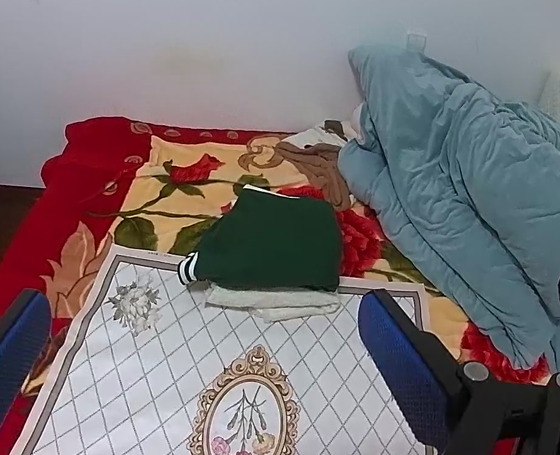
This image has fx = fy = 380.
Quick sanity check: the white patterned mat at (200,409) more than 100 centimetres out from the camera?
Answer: no
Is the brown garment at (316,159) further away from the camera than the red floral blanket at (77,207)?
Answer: yes
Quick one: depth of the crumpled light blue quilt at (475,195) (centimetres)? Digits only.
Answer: 83
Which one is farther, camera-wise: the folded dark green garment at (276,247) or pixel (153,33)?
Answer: pixel (153,33)
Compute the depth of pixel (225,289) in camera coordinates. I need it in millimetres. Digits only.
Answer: 773
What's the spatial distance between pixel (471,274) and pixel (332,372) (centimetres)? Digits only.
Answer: 41
